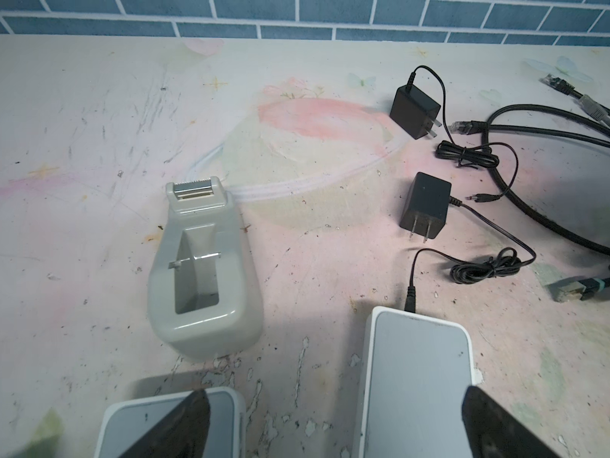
Width across the plug seen at x=428, y=197, please.
A: 0.037 meters
B: 0.026 meters
C: 0.073 meters
D: 0.052 meters
-> A
Please tell me the depth of the plug seen at x=428, y=197 as seen from the camera.
A: 0.112 meters
B: 0.233 meters
-> B
Along whichever side is longest, how long is the plug seen at x=428, y=197?
A: 0.037 meters
B: 0.054 meters
-> B
